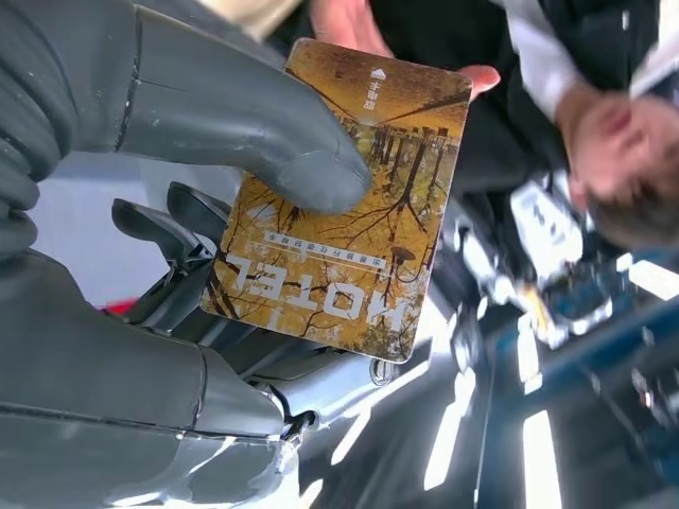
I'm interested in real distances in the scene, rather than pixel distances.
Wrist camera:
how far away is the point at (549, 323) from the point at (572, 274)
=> It's about 24.8 cm.
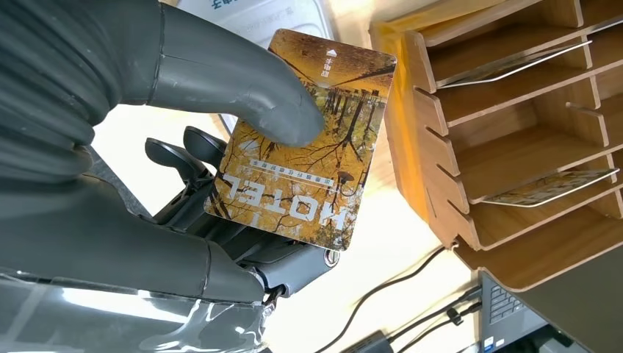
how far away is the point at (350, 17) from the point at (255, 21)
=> It's about 8.1 cm.
